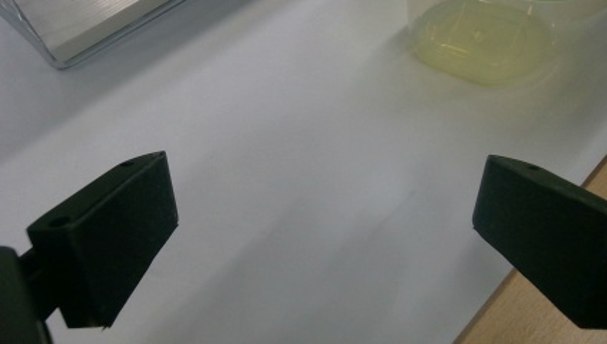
From the viewpoint of this photo, the spot at pixel x=411, y=271 is 11.9 cm away.
The spot at pixel x=222, y=320 has a depth from the camera of 11.7 cm.
Measured point to point, the spot at pixel x=98, y=185 and the spot at pixel x=411, y=271 are 10.7 cm apart.
